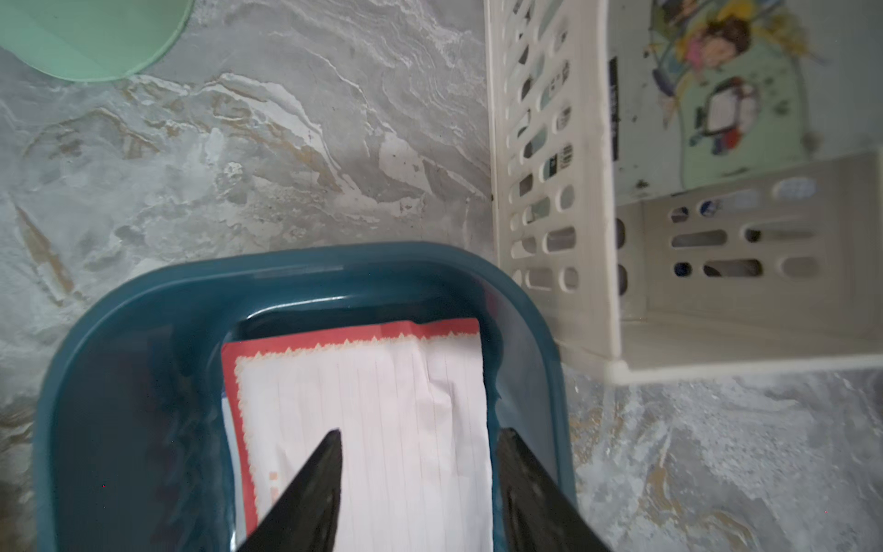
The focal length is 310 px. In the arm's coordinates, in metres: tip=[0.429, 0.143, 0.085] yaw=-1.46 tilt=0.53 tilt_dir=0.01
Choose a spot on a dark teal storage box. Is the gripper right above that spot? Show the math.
Dark teal storage box: at (133, 474)
Going straight down, the gripper lands at: (419, 392)
Gap right in the image ≈ -0.107 m
Gap up in the image ≈ -0.018 m
Image right, in the arm's axes = (cos(yaw), sin(yaw)) = (cos(-1.46), sin(-1.46)) = (0.111, -0.994)
Image up, in the arm's axes = (-sin(yaw), cos(yaw)) = (0.994, 0.111)
Move = gap right × image right + gap up × image up = -0.107 × (0.111, -0.994) + (-0.018) × (0.994, 0.111) = (-0.030, 0.104) m
Goal = tip + move = (0.429, 0.143) + (-0.030, 0.104) = (0.399, 0.247) m
Length of the move = √((-0.030)² + 0.104²) = 0.108 m
Lined up (within 0.02 m)? 0.108 ≥ 0.02, so no
